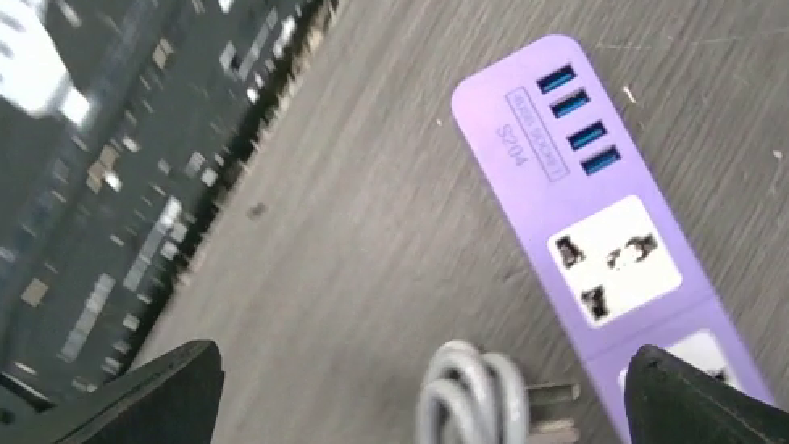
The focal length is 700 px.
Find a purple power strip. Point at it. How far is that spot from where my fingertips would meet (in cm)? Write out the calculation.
Where the fingertips would meet: at (416, 360), depth ≈ 14.9 cm
Purple power strip: at (597, 230), depth ≈ 23.0 cm
Ahead = object depth - fingertip depth = 23.0 - 14.9 = 8.1 cm
Right of the fingertips ≈ 5.8 cm
Down from the fingertips ≈ -3.3 cm
Straight-line distance = √(ahead² + right² + down²) = √(8.1² + 5.8² + (-3.3)²) = 10.5 cm
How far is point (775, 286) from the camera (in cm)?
25.1
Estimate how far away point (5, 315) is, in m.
0.284
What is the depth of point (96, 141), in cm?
28.2
